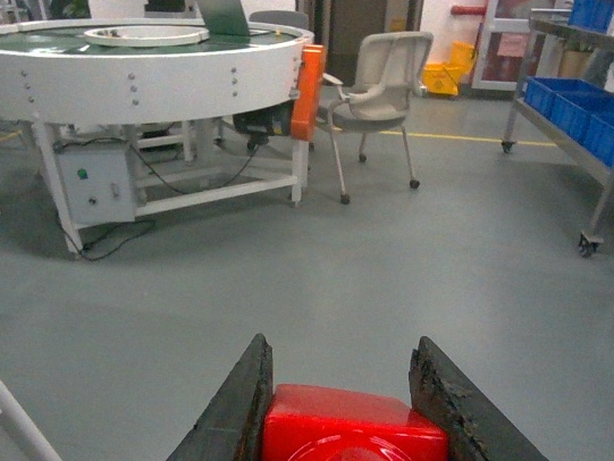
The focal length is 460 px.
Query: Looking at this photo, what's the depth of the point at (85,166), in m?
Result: 1.81 m
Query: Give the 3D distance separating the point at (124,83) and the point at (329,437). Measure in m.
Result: 1.78 m
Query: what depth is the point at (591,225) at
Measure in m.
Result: 2.11 m
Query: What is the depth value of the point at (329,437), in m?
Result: 0.07 m
